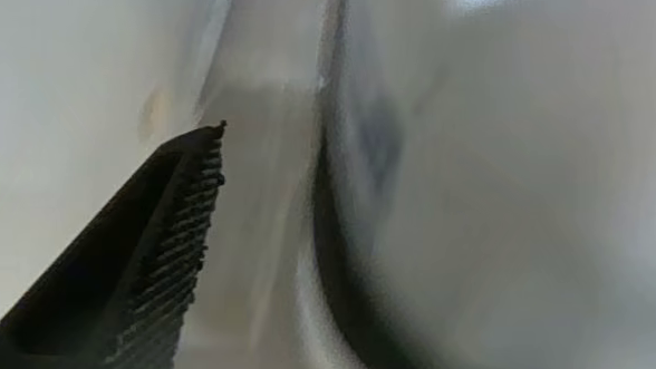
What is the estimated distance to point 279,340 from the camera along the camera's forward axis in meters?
0.27

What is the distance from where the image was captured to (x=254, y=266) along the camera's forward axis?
27.9 cm

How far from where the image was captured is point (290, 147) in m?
0.30

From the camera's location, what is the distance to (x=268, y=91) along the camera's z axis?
0.31 metres

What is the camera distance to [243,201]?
0.29m

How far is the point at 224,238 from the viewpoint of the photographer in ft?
0.92
